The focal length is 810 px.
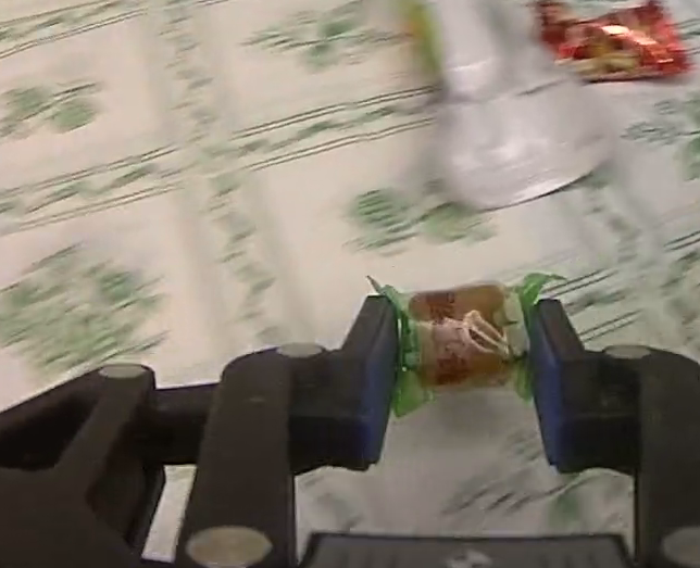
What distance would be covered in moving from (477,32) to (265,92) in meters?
0.071

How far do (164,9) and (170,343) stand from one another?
14.5cm

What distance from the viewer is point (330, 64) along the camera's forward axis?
0.264 meters

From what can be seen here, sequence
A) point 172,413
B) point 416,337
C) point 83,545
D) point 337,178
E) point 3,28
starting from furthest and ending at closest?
point 3,28 > point 337,178 > point 416,337 > point 172,413 > point 83,545

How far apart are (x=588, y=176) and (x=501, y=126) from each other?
0.103 ft

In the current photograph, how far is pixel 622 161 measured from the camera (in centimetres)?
23.4

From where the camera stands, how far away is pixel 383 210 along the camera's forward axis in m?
0.226

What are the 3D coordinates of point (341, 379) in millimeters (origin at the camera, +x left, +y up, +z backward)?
(1, -13, -108)

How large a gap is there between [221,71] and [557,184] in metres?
0.118

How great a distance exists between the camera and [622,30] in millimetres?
251

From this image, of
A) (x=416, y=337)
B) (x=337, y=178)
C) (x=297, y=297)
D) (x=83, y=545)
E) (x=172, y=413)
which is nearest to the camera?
(x=83, y=545)

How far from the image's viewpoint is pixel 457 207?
22.6 centimetres

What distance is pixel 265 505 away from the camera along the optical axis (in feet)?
0.246

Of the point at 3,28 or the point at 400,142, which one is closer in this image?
the point at 400,142

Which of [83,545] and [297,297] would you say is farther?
[297,297]

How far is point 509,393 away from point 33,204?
0.147m

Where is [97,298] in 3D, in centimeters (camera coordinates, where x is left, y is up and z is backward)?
(6.8, -0.6, -21.2)

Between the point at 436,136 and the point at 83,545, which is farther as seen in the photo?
the point at 436,136

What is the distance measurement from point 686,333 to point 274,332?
0.105 metres

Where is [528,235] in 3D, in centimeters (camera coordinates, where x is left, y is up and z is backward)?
(-4.9, 1.3, -21.9)

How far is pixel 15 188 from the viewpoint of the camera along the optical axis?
0.775ft

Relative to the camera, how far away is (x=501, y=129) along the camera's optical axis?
0.734 ft

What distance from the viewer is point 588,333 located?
0.199 m
